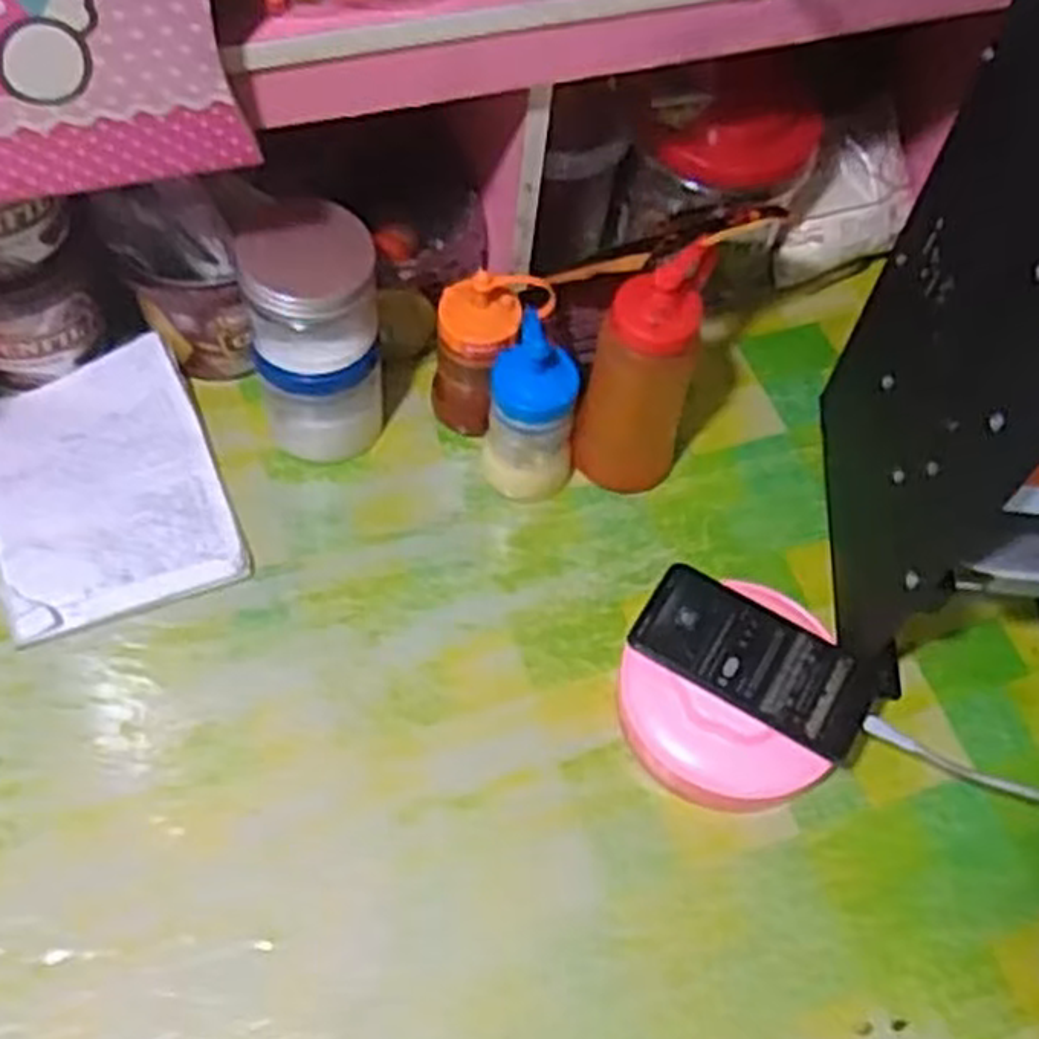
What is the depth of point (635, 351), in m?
0.74
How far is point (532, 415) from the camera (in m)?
0.76
